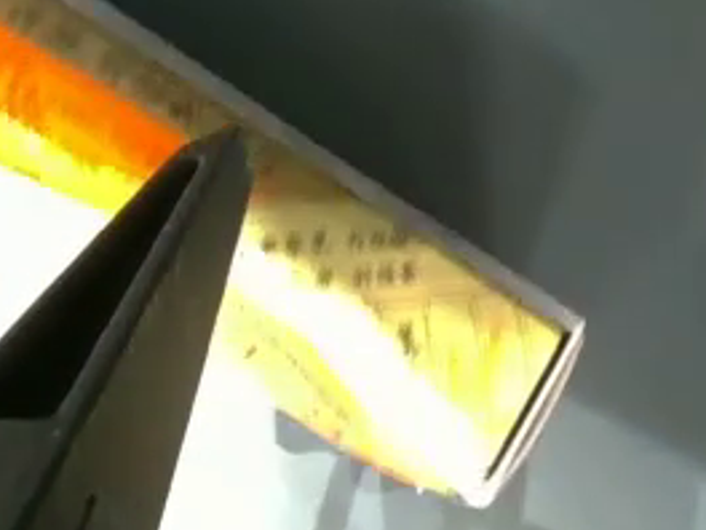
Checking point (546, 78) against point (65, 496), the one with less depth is point (65, 496).
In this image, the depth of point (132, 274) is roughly 104 millimetres.
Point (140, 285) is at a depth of 101 millimetres.
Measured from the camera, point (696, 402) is 209 millimetres away.
